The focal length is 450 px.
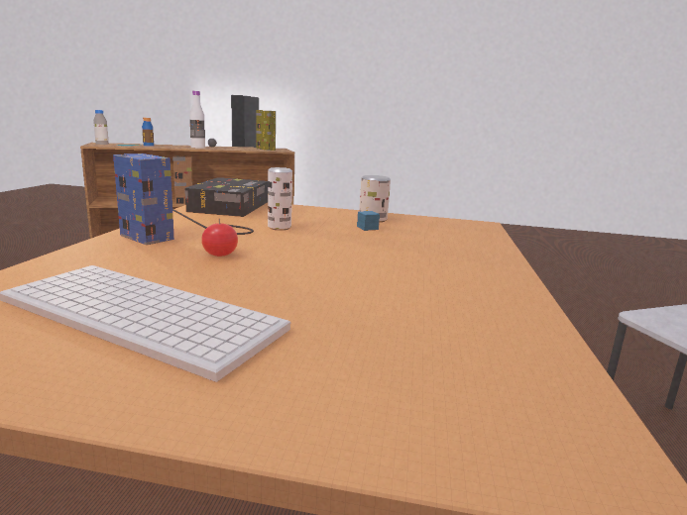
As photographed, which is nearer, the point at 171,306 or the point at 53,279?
the point at 171,306

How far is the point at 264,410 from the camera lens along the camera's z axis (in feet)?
1.316

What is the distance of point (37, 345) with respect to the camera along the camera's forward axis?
485 millimetres

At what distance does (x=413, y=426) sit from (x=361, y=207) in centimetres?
78.8

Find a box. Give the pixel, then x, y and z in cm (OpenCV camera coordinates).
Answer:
(144, 197), at (-36.3, -11.0, 81.7)

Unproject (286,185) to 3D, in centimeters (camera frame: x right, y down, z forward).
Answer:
(-12.3, -15.7, 97.2)

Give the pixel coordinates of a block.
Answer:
[368,220]

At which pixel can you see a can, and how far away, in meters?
(375, 195), 1.101 meters

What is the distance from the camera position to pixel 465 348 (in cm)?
52.9

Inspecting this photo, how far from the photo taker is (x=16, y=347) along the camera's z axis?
0.479 metres

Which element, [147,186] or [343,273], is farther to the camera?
[147,186]

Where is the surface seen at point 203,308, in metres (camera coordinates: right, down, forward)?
(-0.172, 0.062, 0.555)

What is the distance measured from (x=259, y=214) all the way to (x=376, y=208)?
0.298 m

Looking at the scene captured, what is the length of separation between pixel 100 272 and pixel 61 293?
8.3 centimetres

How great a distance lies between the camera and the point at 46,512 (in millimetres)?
1266

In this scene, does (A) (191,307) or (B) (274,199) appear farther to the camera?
(B) (274,199)

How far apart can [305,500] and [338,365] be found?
15.9cm

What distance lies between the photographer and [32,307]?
0.550 m

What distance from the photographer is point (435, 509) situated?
315 millimetres

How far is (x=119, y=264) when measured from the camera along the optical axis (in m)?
0.735
